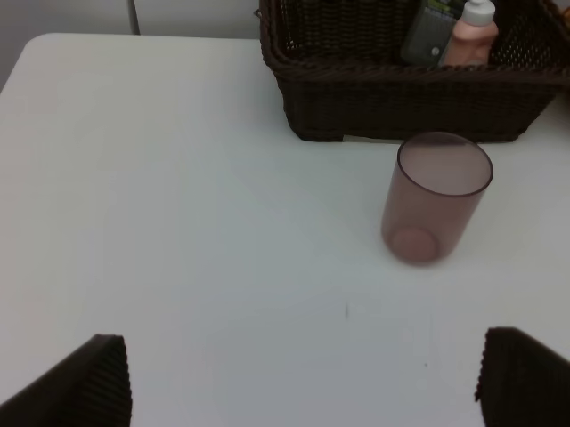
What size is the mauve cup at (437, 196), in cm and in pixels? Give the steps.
Actual size ≈ 10.2 cm
Edges: (422, 262), (452, 134)
Size in the image = √((452 - 422)² + (262 - 134)²) = 131 px
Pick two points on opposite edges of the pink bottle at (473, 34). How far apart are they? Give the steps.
Actual size ≈ 3.8 cm
Edges: (454, 28), (492, 41)
Size in the image = √((492 - 454)² + (41 - 28)²) = 40 px
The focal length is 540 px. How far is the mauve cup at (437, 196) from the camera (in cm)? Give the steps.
Distance = focal length × actual size / size in the image = 540 × 10.2 / 131 = 42.0 cm
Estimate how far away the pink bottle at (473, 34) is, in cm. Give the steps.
Distance = focal length × actual size / size in the image = 540 × 3.8 / 40 = 51.3 cm
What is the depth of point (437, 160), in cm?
42.1
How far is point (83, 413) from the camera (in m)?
0.10
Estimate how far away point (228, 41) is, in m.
0.65
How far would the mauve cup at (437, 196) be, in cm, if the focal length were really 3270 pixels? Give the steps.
Distance = focal length × actual size / size in the image = 3270 × 10.2 / 131 = 254.6 cm
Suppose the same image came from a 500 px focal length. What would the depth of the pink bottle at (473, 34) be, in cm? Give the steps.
Distance = focal length × actual size / size in the image = 500 × 3.8 / 40 = 47.5 cm
